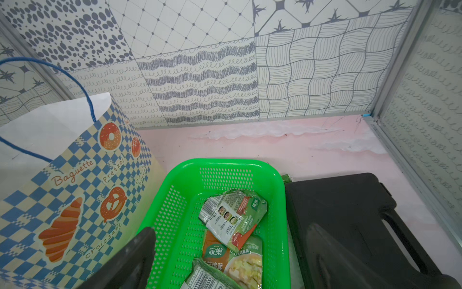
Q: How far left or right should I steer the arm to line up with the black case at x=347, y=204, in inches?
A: right 8.6 inches
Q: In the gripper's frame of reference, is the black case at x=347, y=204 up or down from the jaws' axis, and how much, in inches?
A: down 5.6 inches
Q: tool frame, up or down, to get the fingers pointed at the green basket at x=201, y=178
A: down
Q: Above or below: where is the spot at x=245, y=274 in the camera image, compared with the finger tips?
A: below
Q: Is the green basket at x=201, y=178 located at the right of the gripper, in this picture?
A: no
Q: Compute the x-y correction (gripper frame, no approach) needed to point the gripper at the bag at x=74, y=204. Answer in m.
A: left 0.210 meters / down 0.080 meters
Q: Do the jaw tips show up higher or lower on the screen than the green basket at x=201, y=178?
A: lower
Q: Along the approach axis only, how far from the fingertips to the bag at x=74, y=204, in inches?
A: about 3.7 inches
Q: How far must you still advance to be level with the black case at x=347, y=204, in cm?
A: about 15.8 centimeters
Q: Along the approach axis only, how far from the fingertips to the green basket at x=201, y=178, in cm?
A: about 27.0 centimeters
